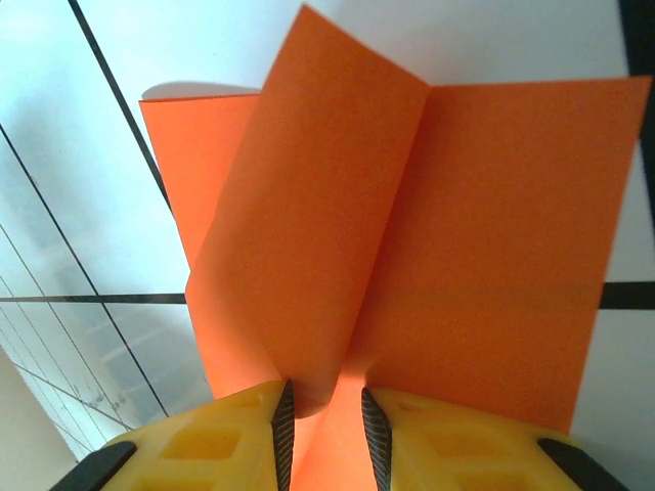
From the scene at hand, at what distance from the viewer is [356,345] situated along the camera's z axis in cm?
8.3

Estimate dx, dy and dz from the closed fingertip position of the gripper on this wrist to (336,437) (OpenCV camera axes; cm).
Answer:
(0.0, 1.4, 1.1)

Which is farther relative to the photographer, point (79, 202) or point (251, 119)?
point (79, 202)

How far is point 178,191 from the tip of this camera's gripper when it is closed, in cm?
6.2

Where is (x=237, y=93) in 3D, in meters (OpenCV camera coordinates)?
(-0.016, -0.028, 0.072)

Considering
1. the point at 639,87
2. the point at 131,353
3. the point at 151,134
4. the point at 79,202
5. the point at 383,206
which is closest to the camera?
the point at 639,87

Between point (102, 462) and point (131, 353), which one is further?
point (131, 353)

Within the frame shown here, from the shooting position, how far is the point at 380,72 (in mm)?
53

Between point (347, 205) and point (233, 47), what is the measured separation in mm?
34

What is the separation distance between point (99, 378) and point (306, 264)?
0.248 meters

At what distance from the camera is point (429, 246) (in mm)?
62

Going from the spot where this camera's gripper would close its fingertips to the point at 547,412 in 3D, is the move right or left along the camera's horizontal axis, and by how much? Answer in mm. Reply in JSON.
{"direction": "right", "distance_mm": 33}

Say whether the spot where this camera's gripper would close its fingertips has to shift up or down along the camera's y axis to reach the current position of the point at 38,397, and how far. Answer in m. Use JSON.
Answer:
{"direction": "down", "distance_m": 0.177}

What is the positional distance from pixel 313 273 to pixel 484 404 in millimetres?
38

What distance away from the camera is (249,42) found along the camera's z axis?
0.066 metres

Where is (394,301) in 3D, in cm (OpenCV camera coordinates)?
(1.2, 0.9, 7.2)

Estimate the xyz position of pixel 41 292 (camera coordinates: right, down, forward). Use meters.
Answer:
(-0.176, 0.026, 0.247)

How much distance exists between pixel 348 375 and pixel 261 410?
23 millimetres

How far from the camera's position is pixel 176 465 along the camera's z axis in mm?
59

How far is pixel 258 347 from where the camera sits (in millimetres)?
90

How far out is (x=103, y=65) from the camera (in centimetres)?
9.4

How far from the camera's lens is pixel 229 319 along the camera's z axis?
0.092m

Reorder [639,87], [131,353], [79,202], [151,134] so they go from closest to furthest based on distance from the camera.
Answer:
[639,87] < [151,134] < [79,202] < [131,353]

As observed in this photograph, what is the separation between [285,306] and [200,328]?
36 millimetres

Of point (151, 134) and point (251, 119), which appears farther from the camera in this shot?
point (151, 134)

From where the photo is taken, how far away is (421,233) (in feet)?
0.201

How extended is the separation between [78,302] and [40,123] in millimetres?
105
